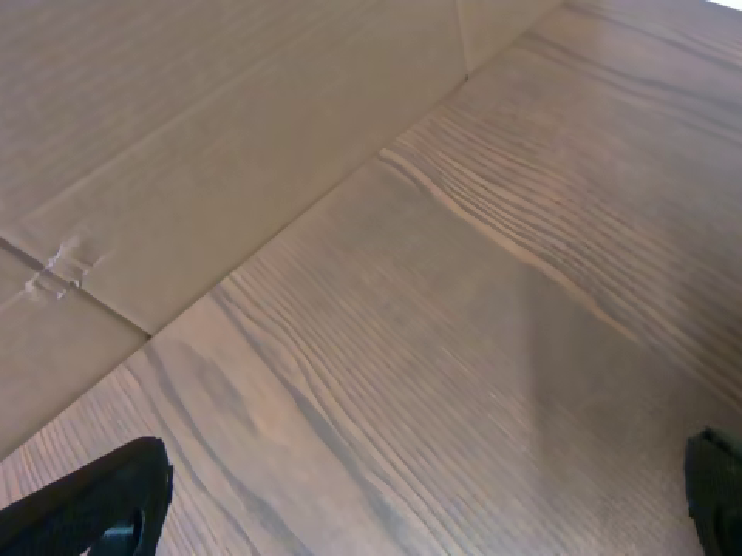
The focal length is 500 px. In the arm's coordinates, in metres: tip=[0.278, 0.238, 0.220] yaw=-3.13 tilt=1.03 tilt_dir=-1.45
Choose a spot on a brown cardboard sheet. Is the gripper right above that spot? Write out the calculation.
Brown cardboard sheet: at (146, 139)
Going straight down, the gripper lands at: (508, 551)
Offset right in the image ~ -0.215 m
Offset up in the image ~ 0.230 m
Image right, in the arm's axes = (cos(yaw), sin(yaw)) = (cos(-3.13), sin(-3.13)) = (-1.000, -0.012)
Image up, in the arm's axes = (-sin(yaw), cos(yaw)) = (0.012, -1.000)
Move = offset right * image right + offset up * image up = -0.215 * (-1.000, -0.012) + 0.230 * (0.012, -1.000) = (0.218, -0.227) m
Goal = tip + move = (0.278, 0.238) + (0.218, -0.227) = (0.496, 0.011) m
Distance to move = sqrt(0.218**2 + (-0.227)**2) = 0.315 m
Lined up (within 0.02 m)? 0.315 >= 0.02, so no
